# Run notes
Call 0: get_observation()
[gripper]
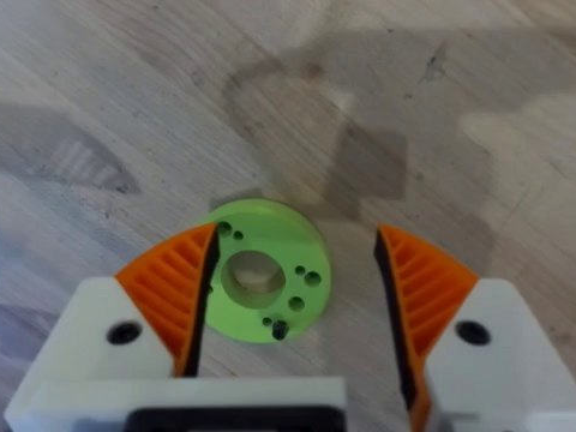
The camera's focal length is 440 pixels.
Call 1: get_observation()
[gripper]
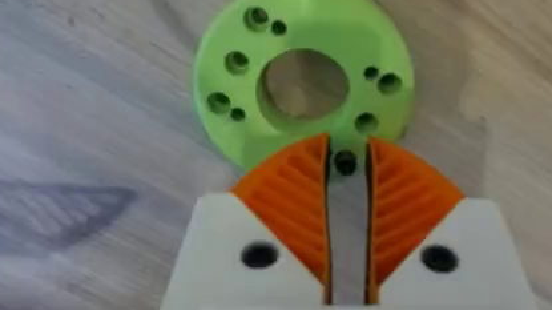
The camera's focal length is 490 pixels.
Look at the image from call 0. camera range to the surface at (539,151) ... 0.24m
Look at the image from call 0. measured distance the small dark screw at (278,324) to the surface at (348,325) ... 0.05m
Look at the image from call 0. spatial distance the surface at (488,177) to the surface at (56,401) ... 0.23m
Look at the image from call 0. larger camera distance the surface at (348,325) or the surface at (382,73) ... The surface at (348,325)
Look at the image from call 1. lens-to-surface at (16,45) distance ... 0.22m
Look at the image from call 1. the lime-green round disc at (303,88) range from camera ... 0.21m
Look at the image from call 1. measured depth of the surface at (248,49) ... 0.19m
